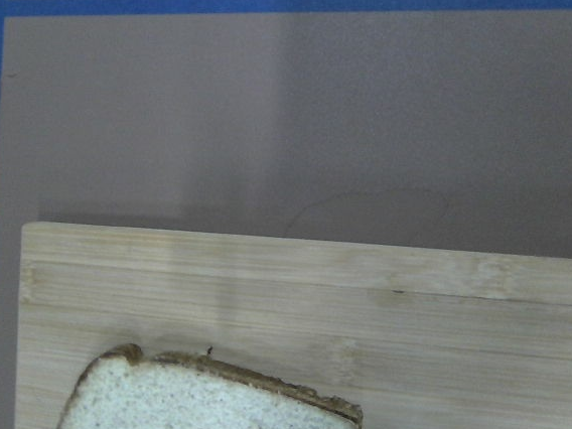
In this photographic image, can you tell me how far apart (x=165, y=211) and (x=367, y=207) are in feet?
0.345

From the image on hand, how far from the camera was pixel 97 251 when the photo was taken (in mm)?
235

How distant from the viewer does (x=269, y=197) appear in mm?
237

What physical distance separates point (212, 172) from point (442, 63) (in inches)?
4.89

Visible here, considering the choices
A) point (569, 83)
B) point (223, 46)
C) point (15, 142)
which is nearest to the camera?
point (569, 83)

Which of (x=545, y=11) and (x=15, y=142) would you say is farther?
(x=15, y=142)

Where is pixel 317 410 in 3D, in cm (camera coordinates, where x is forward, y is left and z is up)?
(20.6, -1.4, -8.7)

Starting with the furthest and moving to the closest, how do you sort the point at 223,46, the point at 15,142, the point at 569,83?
the point at 15,142 > the point at 223,46 > the point at 569,83

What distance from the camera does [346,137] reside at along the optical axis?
23.0cm

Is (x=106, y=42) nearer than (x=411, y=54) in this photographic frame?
No

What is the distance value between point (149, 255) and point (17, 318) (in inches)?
3.90

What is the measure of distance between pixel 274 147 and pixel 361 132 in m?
0.044

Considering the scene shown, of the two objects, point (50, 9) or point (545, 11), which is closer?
point (545, 11)

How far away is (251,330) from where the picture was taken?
0.223 meters

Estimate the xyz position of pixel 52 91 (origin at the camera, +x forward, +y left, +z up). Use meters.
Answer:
(0.257, 0.130, 0.069)

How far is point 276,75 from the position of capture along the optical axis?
23.5cm

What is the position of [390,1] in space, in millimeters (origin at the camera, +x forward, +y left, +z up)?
(225, -50, 103)

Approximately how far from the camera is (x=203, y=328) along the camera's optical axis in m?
0.227

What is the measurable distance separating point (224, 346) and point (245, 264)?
0.137 ft

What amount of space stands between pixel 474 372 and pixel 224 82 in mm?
183

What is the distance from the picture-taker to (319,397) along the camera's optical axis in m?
0.214

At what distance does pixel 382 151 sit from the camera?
8.94 inches

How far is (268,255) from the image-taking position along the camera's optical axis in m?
0.221
